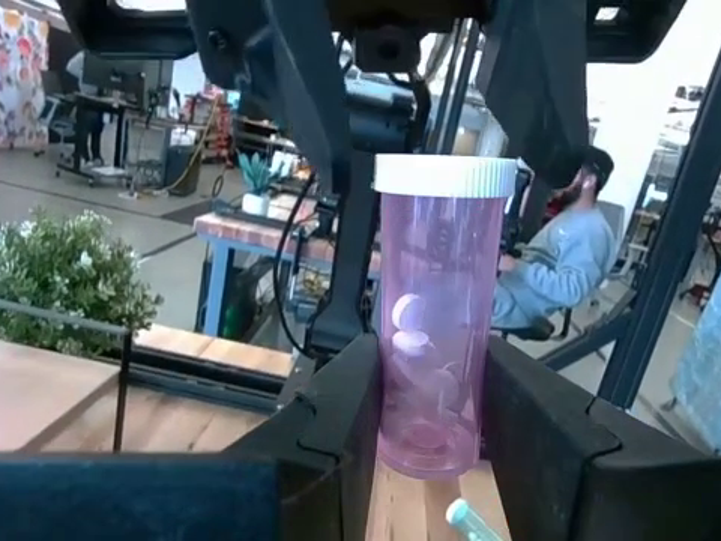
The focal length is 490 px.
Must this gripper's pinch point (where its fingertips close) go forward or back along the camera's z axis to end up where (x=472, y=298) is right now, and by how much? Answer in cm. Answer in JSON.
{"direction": "back", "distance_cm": 1.7}

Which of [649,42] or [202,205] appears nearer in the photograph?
[649,42]

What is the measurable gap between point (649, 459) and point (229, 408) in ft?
2.081

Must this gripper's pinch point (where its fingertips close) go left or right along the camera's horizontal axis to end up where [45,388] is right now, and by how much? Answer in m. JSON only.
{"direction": "left", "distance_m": 0.242}

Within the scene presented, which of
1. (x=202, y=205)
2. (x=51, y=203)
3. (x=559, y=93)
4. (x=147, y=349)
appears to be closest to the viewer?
(x=559, y=93)

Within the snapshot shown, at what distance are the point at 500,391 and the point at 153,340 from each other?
76.0 centimetres

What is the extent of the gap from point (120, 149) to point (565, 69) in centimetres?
600.4

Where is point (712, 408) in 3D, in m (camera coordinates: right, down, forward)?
(1.961, 0.766, 2.554)

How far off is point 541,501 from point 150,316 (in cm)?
56.8

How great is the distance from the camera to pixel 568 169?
0.098 meters

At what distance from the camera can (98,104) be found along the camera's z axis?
5275 millimetres

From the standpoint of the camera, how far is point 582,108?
10.0cm

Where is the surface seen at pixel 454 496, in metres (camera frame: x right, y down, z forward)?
(0.108, 0.259, 0.547)

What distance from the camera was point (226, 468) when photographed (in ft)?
0.115

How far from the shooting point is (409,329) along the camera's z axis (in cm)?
9.4

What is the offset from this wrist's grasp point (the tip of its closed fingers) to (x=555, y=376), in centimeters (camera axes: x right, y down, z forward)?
(1.6, -0.2, -2.8)

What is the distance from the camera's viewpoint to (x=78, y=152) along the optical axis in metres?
5.320

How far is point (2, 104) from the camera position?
198.10 inches

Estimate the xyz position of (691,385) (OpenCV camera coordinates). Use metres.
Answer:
(2.053, 0.712, 2.857)

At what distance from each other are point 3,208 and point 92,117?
183.1 centimetres

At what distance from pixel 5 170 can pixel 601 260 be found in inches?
221.08

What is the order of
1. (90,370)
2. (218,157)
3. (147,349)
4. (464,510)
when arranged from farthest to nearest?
1. (218,157)
2. (147,349)
3. (464,510)
4. (90,370)

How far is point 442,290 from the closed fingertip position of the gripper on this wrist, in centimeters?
2.4

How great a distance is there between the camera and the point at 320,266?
166.0cm

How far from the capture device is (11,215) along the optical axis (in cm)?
376.5

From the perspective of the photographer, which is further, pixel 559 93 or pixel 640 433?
pixel 559 93
